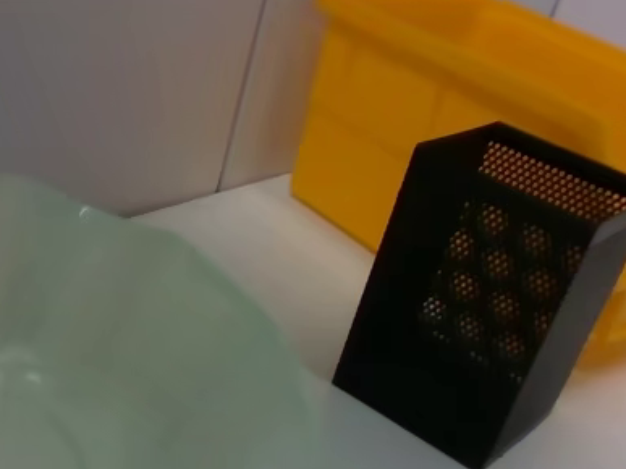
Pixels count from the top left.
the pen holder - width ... 0.093m
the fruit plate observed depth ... 0.352m
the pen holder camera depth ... 0.365m
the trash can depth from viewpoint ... 0.475m
